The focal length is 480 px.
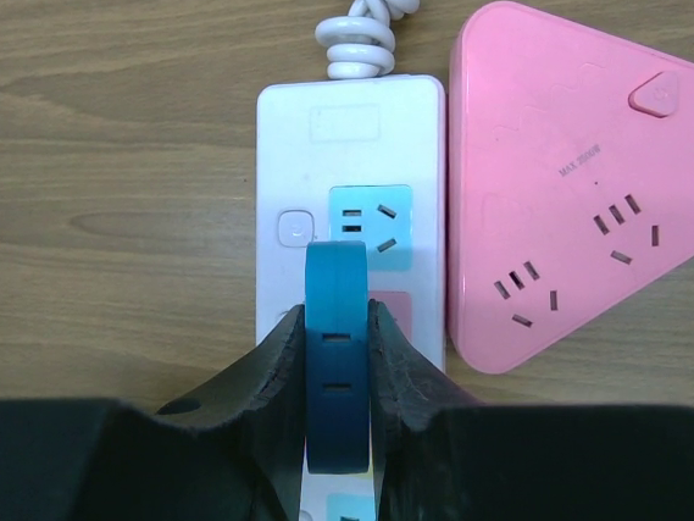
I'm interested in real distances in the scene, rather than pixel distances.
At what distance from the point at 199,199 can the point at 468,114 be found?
138 mm

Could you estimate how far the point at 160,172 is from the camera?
0.245 m

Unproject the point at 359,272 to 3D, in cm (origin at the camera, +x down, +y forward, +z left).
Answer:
(0.3, 13.1, -0.3)

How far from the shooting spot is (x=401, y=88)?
18.7cm

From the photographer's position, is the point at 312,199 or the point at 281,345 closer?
the point at 281,345

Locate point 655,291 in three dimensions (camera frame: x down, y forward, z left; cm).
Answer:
(1.3, 19.5, -12.8)

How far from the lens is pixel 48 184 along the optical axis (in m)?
0.260

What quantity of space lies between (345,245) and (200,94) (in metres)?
0.148

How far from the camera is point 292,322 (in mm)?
127

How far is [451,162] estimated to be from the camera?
18.6cm

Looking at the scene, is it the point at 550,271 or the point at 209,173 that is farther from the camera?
the point at 209,173

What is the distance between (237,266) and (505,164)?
0.133 m

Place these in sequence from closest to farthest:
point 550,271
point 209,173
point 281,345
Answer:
1. point 281,345
2. point 550,271
3. point 209,173

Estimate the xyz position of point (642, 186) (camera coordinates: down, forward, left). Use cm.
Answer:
(-2.6, 16.6, -10.4)

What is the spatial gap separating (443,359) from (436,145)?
8.3 cm

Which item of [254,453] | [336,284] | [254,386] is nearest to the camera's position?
[254,453]

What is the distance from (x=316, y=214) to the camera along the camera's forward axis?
0.195 m

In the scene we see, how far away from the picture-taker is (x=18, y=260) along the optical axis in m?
0.265

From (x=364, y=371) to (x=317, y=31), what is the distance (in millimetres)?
148

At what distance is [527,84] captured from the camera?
16.5 cm

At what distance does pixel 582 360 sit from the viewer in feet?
0.662

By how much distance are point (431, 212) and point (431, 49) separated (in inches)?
3.24

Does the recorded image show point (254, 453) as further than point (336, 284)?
No
